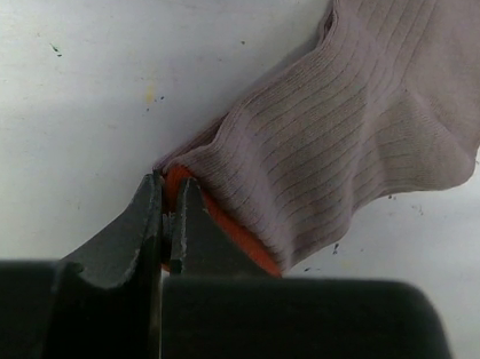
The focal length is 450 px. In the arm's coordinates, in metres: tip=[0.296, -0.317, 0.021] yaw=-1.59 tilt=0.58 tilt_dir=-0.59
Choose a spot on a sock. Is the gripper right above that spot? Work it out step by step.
Sock: pixel (384, 111)
Spot straight below the gripper: (166, 172)
Offset right in the picture ≈ 0.088 m
Offset up in the picture ≈ 0.015 m
Picture right, in the arm's axes = (cos(yaw), sin(yaw)) = (cos(-1.59), sin(-1.59)) = (-0.019, -1.000)
Picture up, in the arm's axes = (-sin(yaw), cos(yaw)) = (1.000, -0.019)
Move = offset right × picture right + offset up × picture up = 0.088 × (-0.019, -1.000) + 0.015 × (1.000, -0.019) = (0.013, -0.088) m
New position = tip + move = (0.296, -0.317) + (0.013, -0.088) = (0.309, -0.405) m
Length of the move = √(0.013² + (-0.088)²) = 0.089 m
Lined up (within 0.02 m)? 0.089 ≥ 0.02, so no
